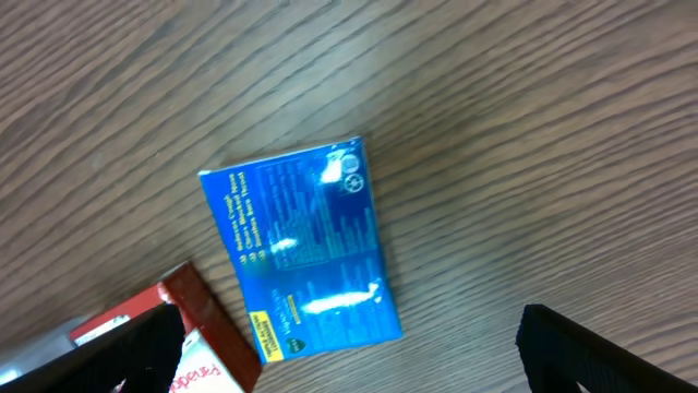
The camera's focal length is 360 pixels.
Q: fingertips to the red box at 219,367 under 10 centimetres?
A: No
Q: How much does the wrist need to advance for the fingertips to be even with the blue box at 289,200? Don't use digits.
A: Eight centimetres
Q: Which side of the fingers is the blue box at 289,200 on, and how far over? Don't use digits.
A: Left by three centimetres
